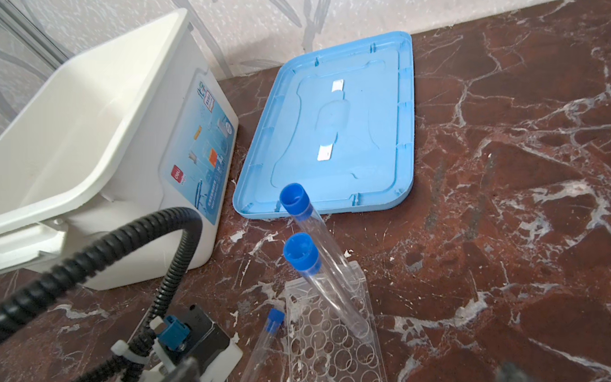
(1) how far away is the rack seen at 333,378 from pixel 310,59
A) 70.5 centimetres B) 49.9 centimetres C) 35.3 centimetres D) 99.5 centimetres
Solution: B
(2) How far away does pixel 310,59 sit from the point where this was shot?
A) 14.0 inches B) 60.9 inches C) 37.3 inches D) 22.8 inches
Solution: D
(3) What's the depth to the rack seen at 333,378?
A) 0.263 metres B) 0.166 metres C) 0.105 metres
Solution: A
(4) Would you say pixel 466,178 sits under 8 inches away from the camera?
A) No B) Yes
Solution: A
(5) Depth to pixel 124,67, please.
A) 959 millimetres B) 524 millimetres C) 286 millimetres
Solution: B
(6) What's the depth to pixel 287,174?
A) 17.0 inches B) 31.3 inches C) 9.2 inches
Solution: A
